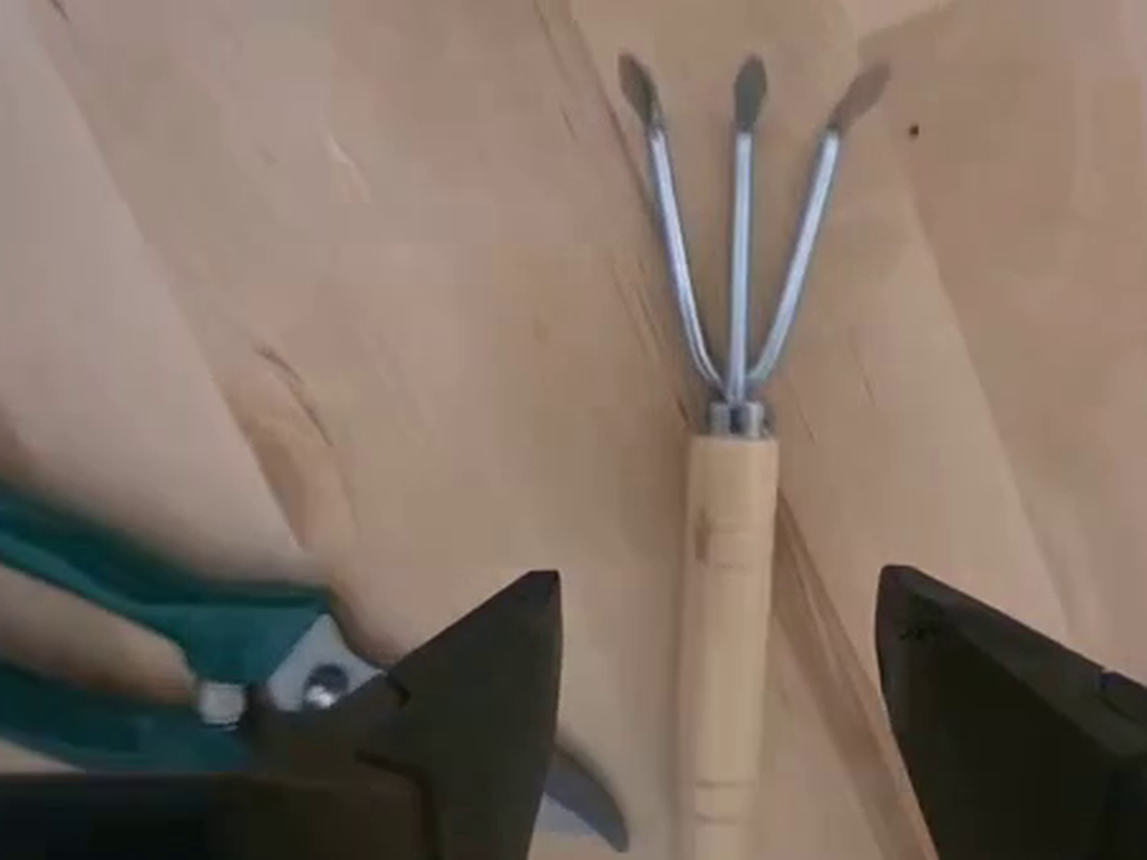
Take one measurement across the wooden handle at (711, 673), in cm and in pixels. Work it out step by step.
Physical size: about 1.6 cm
Edges: (683, 672), (764, 675)
Size in pixels = sqrt((764 - 683)^2 + (675 - 672)^2) = 81 px
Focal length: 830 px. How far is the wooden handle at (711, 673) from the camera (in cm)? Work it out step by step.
Depth = focal length * physical size / size in pixels = 830 * 1.6 / 81 = 16.4 cm
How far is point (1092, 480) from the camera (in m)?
0.167
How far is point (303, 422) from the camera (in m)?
0.164
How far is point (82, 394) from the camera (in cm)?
16.3
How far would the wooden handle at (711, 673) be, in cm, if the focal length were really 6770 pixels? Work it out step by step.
Depth = focal length * physical size / size in pixels = 6770 * 1.6 / 81 = 133.7 cm
